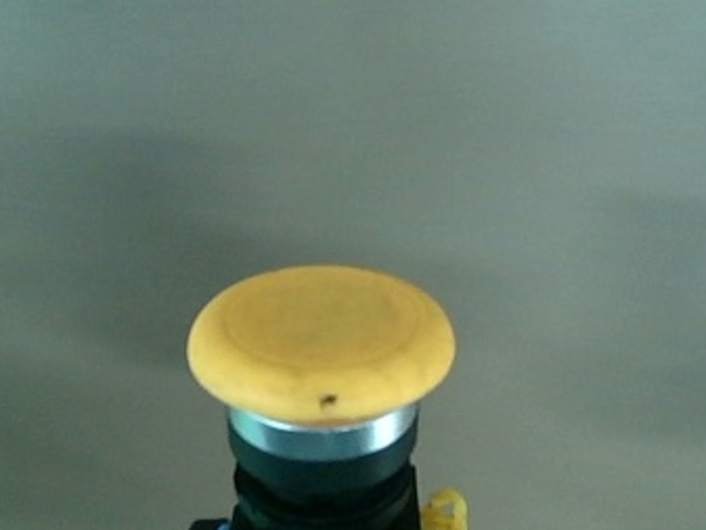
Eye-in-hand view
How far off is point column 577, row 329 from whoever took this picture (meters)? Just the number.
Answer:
0.273
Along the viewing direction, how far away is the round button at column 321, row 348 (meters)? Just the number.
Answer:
0.128
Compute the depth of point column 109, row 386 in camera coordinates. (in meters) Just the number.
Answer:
0.315
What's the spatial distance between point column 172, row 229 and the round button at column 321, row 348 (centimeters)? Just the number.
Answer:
16.9
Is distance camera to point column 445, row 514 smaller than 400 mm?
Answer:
Yes.
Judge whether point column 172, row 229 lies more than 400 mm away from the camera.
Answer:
No.
